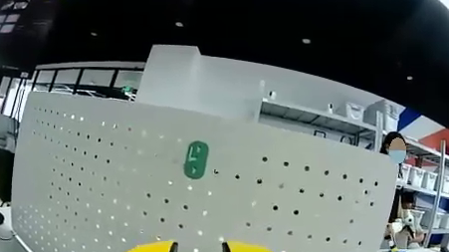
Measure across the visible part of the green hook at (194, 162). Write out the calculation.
True size ~ 4.5 cm
Edges: (191, 179), (200, 142)
Size in the image = sqrt((200 - 191)**2 + (179 - 142)**2) = 38 px
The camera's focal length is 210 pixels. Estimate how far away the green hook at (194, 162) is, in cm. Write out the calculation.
Distance = focal length * true size / size in the image = 210 * 4.5 / 38 = 24.9 cm
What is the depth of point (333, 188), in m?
0.204
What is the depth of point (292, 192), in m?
0.217
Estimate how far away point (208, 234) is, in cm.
23.6
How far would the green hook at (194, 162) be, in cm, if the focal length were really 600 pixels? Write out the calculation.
Distance = focal length * true size / size in the image = 600 * 4.5 / 38 = 71.1 cm
